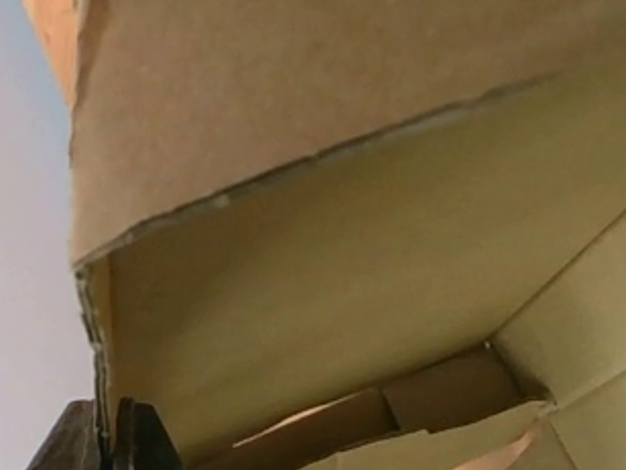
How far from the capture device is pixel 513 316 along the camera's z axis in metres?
0.273

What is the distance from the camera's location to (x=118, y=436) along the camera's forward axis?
121 millimetres

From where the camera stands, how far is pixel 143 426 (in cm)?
12.5

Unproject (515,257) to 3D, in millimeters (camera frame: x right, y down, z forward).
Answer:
(47, 6, 226)

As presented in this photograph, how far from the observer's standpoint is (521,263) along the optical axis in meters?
0.232

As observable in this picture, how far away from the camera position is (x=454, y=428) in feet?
0.876

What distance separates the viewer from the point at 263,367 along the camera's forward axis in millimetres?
207

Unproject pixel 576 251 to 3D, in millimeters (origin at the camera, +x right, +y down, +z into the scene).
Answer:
(64, 5, 240)

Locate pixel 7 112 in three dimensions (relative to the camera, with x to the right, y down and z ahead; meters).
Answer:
(-0.269, -0.110, 0.750)

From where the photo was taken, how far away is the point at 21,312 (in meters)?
0.715

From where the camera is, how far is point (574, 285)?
24.9cm

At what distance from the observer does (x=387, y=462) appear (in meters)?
0.259
